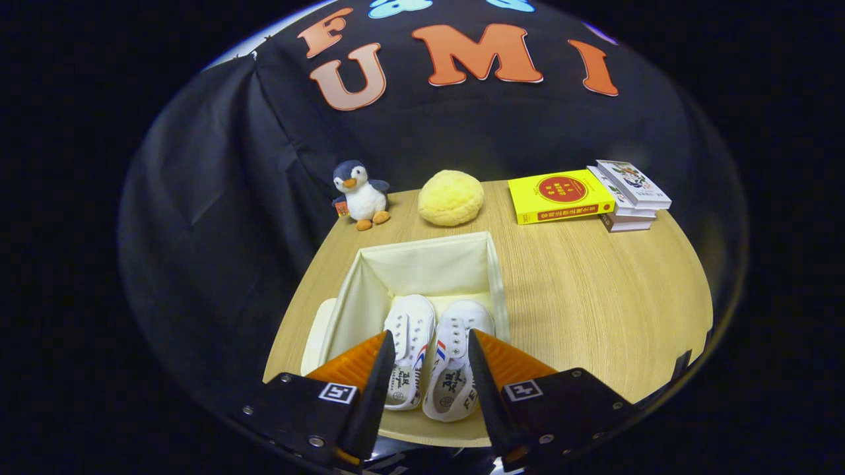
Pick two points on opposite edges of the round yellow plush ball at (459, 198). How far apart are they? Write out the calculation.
Physical size ≈ 15.9 cm
Edges: (418, 198), (483, 198)
Apparent size = 483 - 418 = 65 px
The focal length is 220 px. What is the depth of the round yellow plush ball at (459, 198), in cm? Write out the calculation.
Distance from the camera = focal length · physical size / apparent size = 220 · 15.9 / 65 = 53.8 cm
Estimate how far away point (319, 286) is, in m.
0.51
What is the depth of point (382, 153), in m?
0.74
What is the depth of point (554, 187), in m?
0.50
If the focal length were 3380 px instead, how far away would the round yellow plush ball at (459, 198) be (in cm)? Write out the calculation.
Distance from the camera = focal length · physical size / apparent size = 3380 · 15.9 / 65 = 826.8 cm
